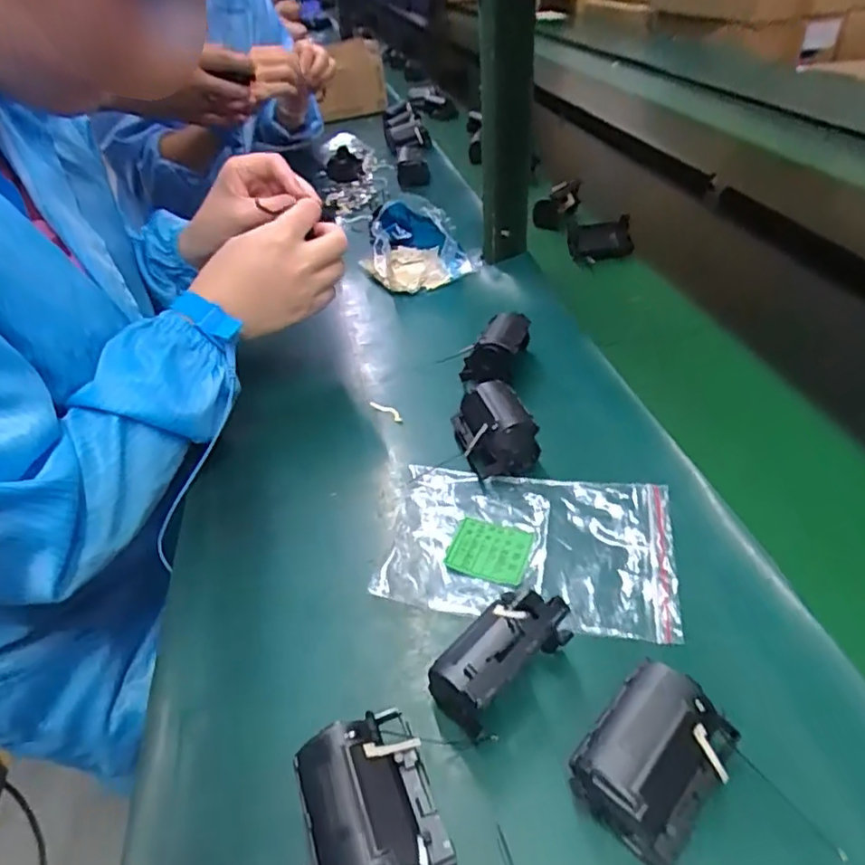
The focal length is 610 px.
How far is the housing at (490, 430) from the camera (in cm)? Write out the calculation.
Edges: (495, 380), (495, 476)
Real span ≈ 7.1 cm
Span in the image = 476 - 380 = 96 px
Distance from the camera = focal length * real span / span in the image = 610 * 7.1 / 96 = 45.1 cm
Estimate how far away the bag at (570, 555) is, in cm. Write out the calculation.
Edges: (369, 583), (682, 626)
Real span ≈ 20.2 cm
Span in the image = sqrt((682 - 369)^2 + (626 - 583)^2) = 316 px
Distance from the camera = focal length * real span / span in the image = 610 * 20.2 / 316 = 39.0 cm
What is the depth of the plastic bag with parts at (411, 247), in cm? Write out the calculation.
Edges: (360, 265), (476, 265)
Real span ≈ 13.3 cm
Span in the image = 476 - 360 = 116 px
Distance from the camera = focal length * real span / span in the image = 610 * 13.3 / 116 = 69.9 cm
